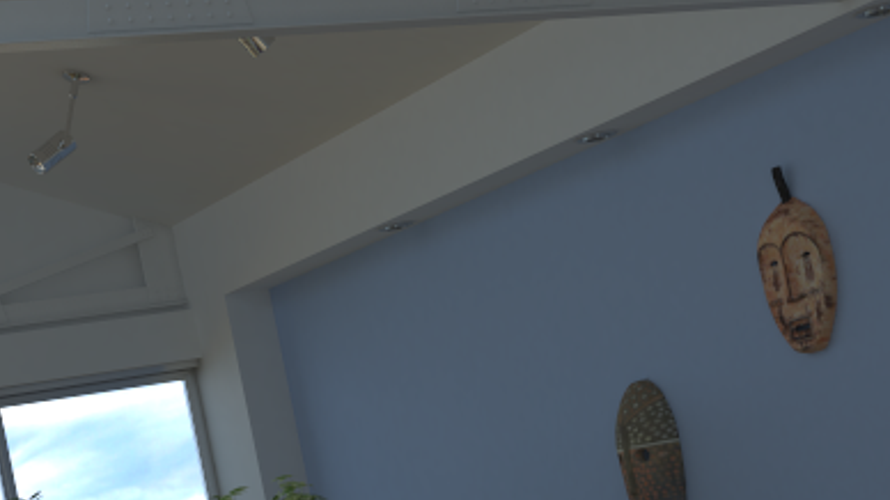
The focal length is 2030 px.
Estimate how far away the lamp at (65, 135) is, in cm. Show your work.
Opposite edges: (85, 71), (41, 174)
True size ~ 37.6 cm
Size in pixels = sqrt((85 - 41)**2 + (174 - 71)**2) = 112 px
Distance from the camera = focal length * true size / size in pixels = 2030 * 37.6 / 112 = 681.5 cm
